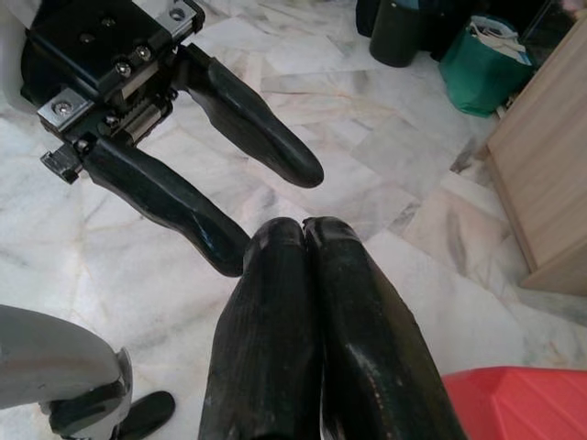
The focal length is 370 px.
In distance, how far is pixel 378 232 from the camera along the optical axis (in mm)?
1139

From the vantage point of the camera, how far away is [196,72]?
0.16 metres

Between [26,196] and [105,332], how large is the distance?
466 millimetres

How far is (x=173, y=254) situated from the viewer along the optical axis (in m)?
0.99

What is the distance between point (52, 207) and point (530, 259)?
1.37 meters

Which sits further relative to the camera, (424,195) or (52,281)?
(424,195)

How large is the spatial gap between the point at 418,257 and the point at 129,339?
0.81 meters

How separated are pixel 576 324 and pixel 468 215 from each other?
0.43m

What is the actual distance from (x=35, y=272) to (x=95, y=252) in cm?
13.7

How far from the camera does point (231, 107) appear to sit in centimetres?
16.1

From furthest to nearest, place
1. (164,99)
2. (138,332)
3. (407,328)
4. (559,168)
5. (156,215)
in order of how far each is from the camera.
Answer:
(559,168) → (138,332) → (164,99) → (156,215) → (407,328)

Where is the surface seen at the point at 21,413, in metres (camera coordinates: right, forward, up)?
(-0.538, 0.739, -0.393)

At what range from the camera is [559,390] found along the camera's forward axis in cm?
49.6

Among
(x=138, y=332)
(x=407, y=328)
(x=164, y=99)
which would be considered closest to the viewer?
(x=407, y=328)

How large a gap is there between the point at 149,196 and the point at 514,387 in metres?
0.55

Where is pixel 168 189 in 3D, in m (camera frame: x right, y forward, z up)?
(-0.043, 0.130, 0.010)

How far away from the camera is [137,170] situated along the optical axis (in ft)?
0.43

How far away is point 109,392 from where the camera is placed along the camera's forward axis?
476 mm

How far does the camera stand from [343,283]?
0.214 ft

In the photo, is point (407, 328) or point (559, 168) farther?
point (559, 168)

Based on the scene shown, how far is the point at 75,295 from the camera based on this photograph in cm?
87.8

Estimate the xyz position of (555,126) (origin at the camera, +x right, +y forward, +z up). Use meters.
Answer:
(0.757, 1.053, 0.258)

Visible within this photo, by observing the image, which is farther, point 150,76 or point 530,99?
point 530,99
